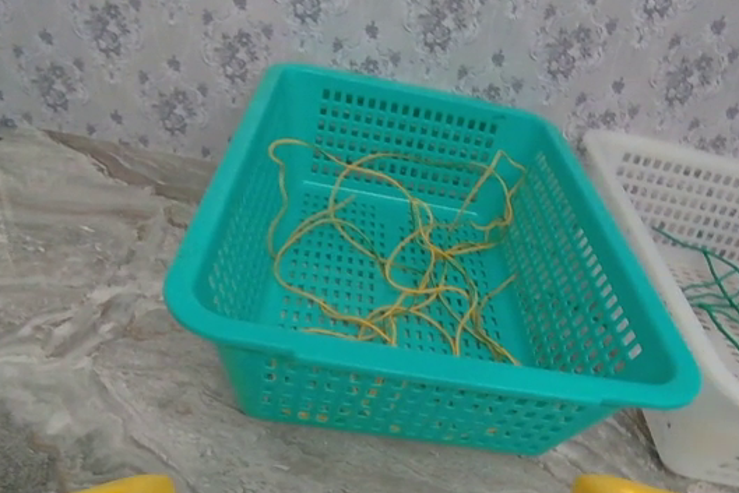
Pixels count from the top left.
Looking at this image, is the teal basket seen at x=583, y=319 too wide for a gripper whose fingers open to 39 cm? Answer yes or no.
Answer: no
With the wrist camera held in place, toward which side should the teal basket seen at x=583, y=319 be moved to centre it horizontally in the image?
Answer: left
